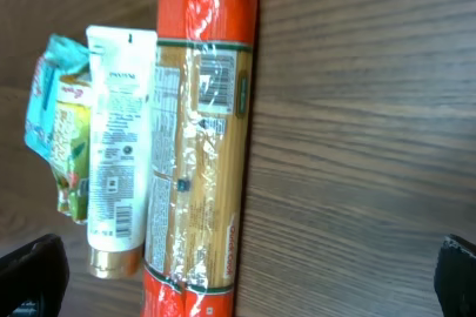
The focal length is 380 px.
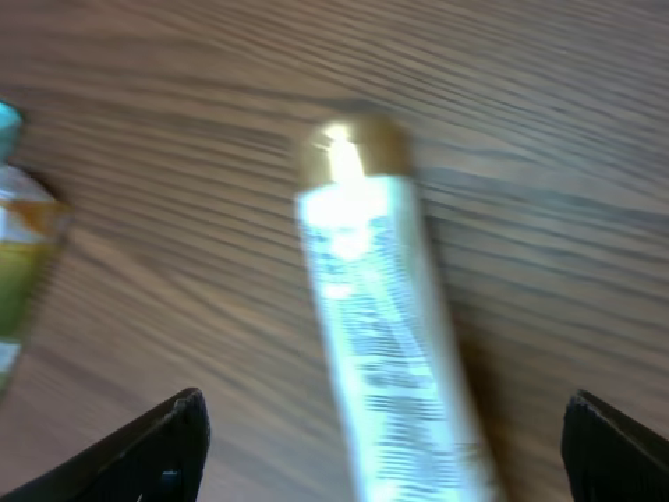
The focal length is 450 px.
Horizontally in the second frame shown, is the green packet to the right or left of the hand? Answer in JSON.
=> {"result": "left"}
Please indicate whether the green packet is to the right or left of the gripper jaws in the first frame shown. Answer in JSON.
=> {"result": "left"}
